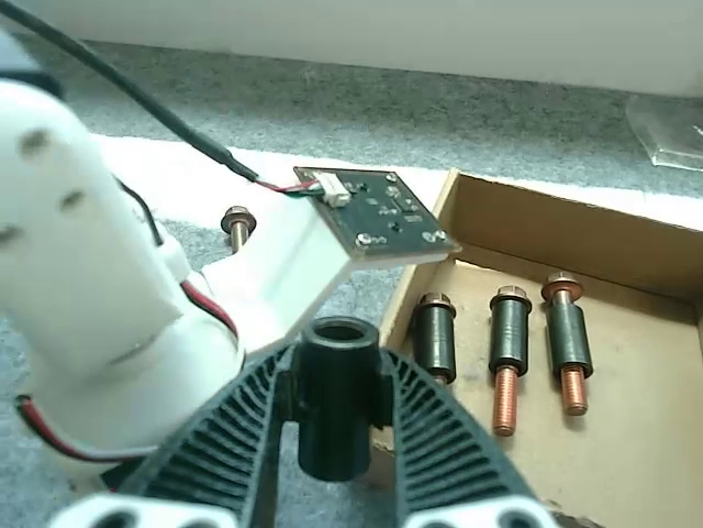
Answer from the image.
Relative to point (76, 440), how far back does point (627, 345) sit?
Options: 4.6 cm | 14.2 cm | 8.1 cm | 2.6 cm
14.2 cm
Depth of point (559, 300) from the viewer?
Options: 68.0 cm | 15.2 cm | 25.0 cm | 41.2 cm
25.0 cm
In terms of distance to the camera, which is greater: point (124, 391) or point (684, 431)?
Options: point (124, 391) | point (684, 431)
point (684, 431)
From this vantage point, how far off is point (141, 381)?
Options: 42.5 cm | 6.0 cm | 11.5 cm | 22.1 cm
11.5 cm
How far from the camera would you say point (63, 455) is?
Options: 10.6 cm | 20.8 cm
10.6 cm
